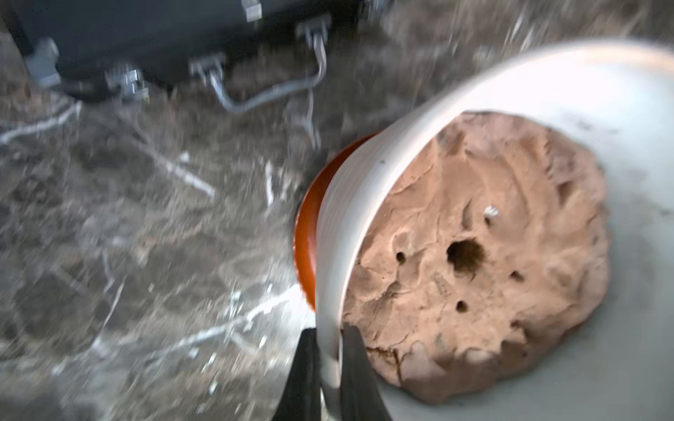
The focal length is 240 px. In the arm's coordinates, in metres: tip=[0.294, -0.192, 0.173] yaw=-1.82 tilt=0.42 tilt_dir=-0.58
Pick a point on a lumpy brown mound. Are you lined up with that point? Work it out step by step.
Lumpy brown mound: at (520, 187)
Spot straight below the gripper: (331, 337)
Gap right in the picture ~ 0.093 m
Gap up in the picture ~ 0.056 m
Picture right, in the arm's axes = (cos(yaw), sin(yaw)) = (cos(-1.82), sin(-1.82)) = (-0.247, -0.969)
Picture up, in the arm's axes = (-sin(yaw), cos(yaw)) = (0.969, -0.247)
Move = gap right * picture right + gap up * picture up = 0.093 * (-0.247, -0.969) + 0.056 * (0.969, -0.247) = (0.031, -0.104) m
Goal = tip + move = (0.294, -0.192) + (0.031, -0.104) = (0.325, -0.296) m
Length of the move = sqrt(0.031**2 + (-0.104)**2) = 0.109 m
Lined up (within 0.02 m)? 0.109 >= 0.02, so no
